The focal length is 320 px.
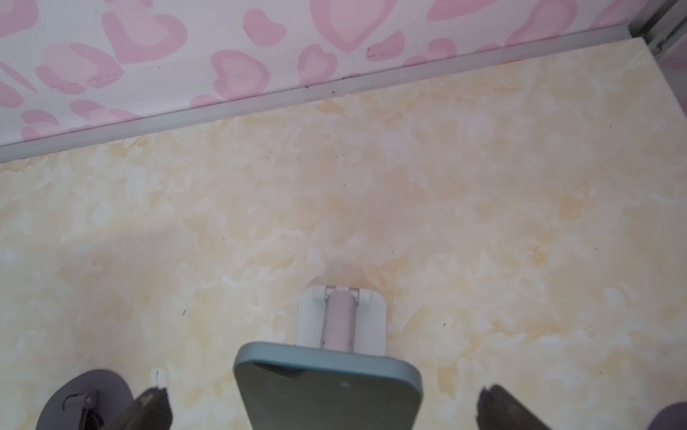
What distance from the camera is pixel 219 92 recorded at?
0.330 meters

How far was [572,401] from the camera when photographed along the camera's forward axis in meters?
0.231

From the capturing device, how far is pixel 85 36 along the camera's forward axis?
9.96 inches

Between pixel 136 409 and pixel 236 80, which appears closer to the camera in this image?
pixel 136 409

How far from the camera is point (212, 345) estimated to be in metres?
0.249

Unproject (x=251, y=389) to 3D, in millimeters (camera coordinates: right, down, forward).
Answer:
(-36, 63, 122)

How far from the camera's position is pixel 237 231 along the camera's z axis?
0.913ft

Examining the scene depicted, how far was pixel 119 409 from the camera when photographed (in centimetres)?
23.6

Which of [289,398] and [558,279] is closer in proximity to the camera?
[289,398]

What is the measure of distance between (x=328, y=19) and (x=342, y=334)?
242mm

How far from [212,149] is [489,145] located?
255 mm

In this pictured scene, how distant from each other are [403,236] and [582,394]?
156 millimetres

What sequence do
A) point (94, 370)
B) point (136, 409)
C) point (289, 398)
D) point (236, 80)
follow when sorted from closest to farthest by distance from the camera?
point (136, 409), point (289, 398), point (94, 370), point (236, 80)

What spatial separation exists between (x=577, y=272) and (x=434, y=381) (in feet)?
0.440

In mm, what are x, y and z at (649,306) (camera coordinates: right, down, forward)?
(220, 62, 249)

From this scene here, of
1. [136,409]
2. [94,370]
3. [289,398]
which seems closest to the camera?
[136,409]

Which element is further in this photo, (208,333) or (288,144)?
(288,144)

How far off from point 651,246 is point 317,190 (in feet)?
0.854

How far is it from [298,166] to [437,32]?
177mm

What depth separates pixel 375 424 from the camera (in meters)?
0.129

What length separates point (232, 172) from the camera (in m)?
0.297

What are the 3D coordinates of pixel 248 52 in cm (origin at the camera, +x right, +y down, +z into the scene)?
(-8.9, -14.1, 29.6)

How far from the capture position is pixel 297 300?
25.8 centimetres
